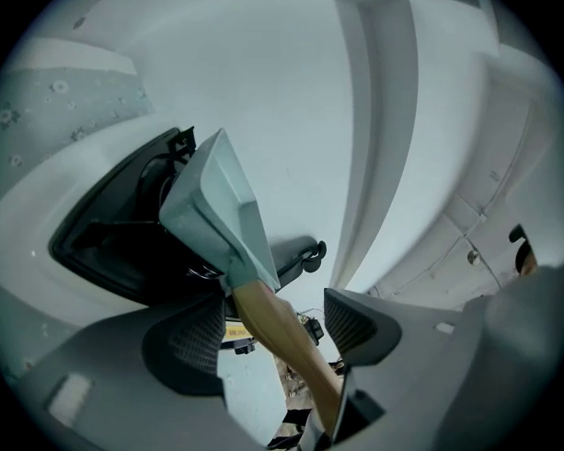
As far as I can tell, the surface at [366, 151] is 51 centimetres from the camera.
Measured from the camera, the surface at [374, 146] is 50 centimetres away.
Out of the surface at [287, 156] and the surface at [286, 233], the one further from the camera is the surface at [286, 233].
In this photo, of the surface at [182, 113] and the surface at [357, 114], the more distant one is the surface at [357, 114].
